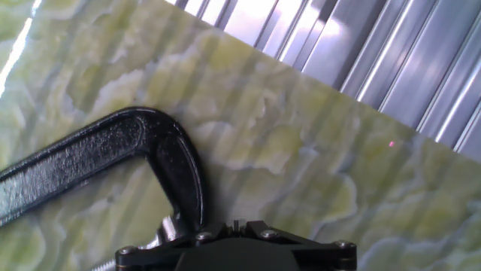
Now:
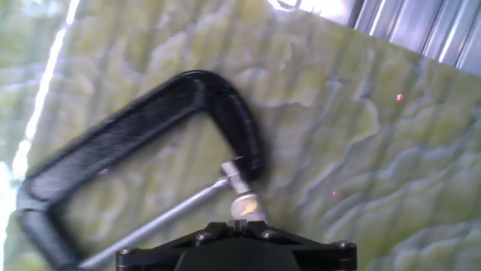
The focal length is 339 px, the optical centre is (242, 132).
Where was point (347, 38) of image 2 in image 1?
[331, 101]
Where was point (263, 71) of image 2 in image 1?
[229, 126]
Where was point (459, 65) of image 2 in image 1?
[458, 148]
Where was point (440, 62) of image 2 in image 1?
[436, 141]
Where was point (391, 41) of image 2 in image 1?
[382, 110]
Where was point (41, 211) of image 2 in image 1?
out of view
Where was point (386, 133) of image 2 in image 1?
[365, 217]
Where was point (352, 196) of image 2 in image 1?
out of view
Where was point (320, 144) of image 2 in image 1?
[286, 219]
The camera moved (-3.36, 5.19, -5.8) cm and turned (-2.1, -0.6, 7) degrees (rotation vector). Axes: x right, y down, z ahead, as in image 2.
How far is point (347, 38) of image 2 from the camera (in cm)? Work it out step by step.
Match in image 1: (331, 101)
Lens distortion: small
Without the rotation = (331, 101) rotated by (2.1, 0.6, -7) degrees = (330, 77)
Parallax in y = 77 - 38 = 39 px
Pixels from centre = 77 - 132 = -55 px
Depth = (focal length * move down - pixels from centre * move ahead) / parallax = (339 * 5.19 - (-55) * (-5.8)) / 39 = (1759.41 - 319) / 39 = 1440.41 / 39 = 36.9 cm
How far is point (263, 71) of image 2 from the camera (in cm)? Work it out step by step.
Match in image 1: (229, 126)
Lens distortion: small
Without the rotation = (229, 126) rotated by (2.1, 0.6, -7) degrees = (231, 115)
Parallax in y = 115 - 71 = 44 px
Pixels from centre = 115 - 132 = -17 px
Depth = (focal length * move down - pixels from centre * move ahead) / parallax = (339 * 5.19 - (-17) * (-5.8)) / 44 = (1759.41 - 98.6) / 44 = 1660.81 / 44 = 37.7 cm
